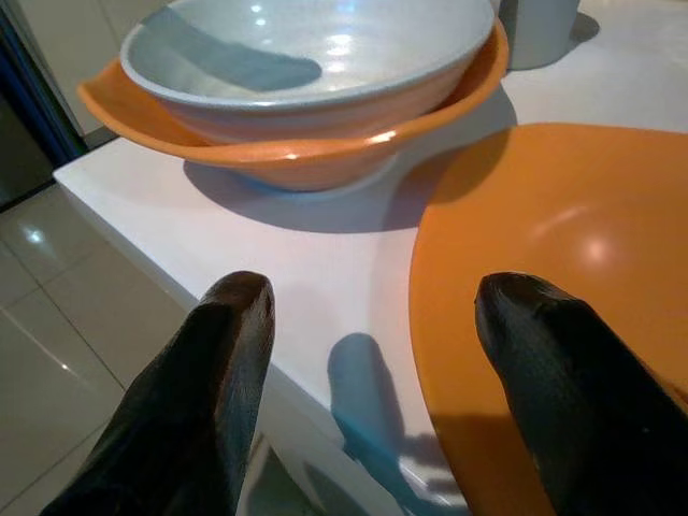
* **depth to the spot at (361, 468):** 159 millimetres
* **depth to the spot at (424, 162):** 226 millimetres
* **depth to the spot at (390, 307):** 165 millimetres
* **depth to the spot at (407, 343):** 154 millimetres
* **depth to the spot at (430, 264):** 163 millimetres
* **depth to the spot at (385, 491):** 151 millimetres
